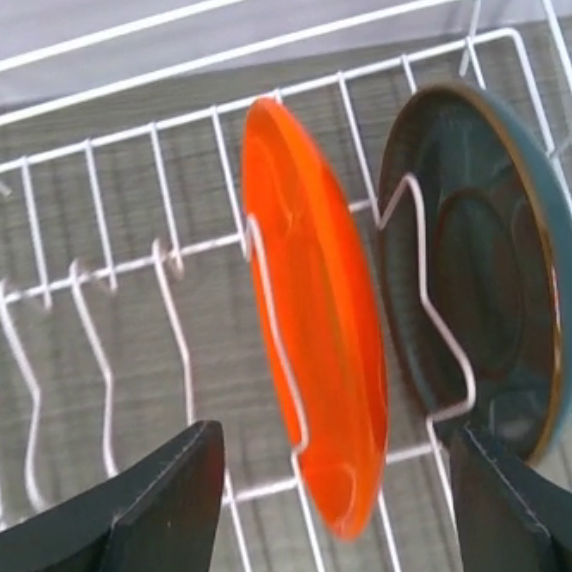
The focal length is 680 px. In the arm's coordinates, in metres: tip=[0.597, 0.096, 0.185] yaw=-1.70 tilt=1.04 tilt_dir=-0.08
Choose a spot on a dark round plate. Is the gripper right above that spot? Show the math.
Dark round plate: pixel (505, 267)
Spot straight below the gripper: (344, 444)
Offset right in the image ≈ 0.049 m
Offset up in the image ≈ 0.058 m
Image right, in the arm's axes = (cos(yaw), sin(yaw)) = (cos(-1.70), sin(-1.70)) = (-0.129, -0.992)
Image up, in the arm's axes = (-sin(yaw), cos(yaw)) = (0.992, -0.129)
Move = offset right × image right + offset up × image up = 0.049 × (-0.129, -0.992) + 0.058 × (0.992, -0.129) = (0.051, -0.056) m
New position = tip + move = (0.597, 0.096) + (0.051, -0.056) = (0.648, 0.040) m
Distance to move = √(0.051² + (-0.056)²) = 0.076 m
Lined up (within 0.02 m)? 0.076 ≥ 0.02, so no
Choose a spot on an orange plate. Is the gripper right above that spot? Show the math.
Orange plate: pixel (345, 362)
Spot straight below the gripper: (344, 444)
Offset right in the image ≈ 0.002 m
Offset up in the image ≈ 0.019 m
Image right, in the arm's axes = (cos(yaw), sin(yaw)) = (cos(-1.70), sin(-1.70)) = (-0.129, -0.992)
Image up, in the arm's axes = (-sin(yaw), cos(yaw)) = (0.992, -0.129)
Move = offset right × image right + offset up × image up = 0.002 × (-0.129, -0.992) + 0.019 × (0.992, -0.129) = (0.019, -0.004) m
New position = tip + move = (0.597, 0.096) + (0.019, -0.004) = (0.616, 0.092) m
Distance to move = √(0.019² + (-0.004)²) = 0.019 m
Lined up (within 0.02 m)? 0.019 < 0.02, so yes
